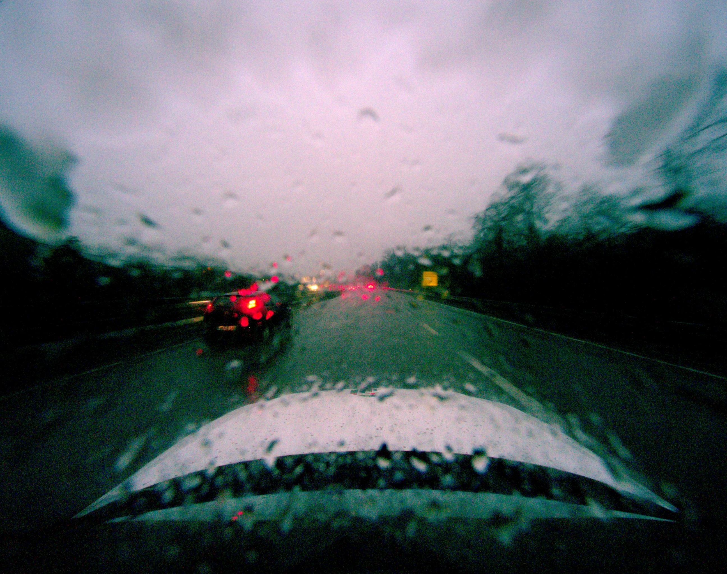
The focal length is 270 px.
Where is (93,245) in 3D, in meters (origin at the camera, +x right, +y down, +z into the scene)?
(-21.78, -3.11, 21.56)

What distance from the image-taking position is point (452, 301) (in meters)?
42.6

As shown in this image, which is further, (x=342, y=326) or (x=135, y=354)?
(x=342, y=326)

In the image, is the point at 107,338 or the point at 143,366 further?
the point at 107,338

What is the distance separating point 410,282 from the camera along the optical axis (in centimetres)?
4393

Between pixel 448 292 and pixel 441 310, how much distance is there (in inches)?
120

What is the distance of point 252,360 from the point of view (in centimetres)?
575

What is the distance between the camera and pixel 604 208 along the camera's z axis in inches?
1471

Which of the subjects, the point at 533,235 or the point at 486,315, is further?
the point at 533,235

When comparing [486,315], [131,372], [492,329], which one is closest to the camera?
[131,372]

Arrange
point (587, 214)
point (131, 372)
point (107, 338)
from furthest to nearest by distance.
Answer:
point (587, 214) → point (107, 338) → point (131, 372)

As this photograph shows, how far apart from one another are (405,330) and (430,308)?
115 feet

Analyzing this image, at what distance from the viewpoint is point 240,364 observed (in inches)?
217

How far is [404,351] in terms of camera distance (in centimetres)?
639

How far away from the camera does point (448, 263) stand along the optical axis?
42892mm

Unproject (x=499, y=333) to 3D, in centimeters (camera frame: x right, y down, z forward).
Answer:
(428, 155, 886)

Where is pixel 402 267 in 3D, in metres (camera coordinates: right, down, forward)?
(5.42, -2.86, 44.02)

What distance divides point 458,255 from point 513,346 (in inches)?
1479

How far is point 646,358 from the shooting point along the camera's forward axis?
584 centimetres

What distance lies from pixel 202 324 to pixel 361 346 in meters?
3.63

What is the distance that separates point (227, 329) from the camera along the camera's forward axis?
5869 millimetres

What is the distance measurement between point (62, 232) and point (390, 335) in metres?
26.2

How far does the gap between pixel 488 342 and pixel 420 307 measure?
3634 centimetres
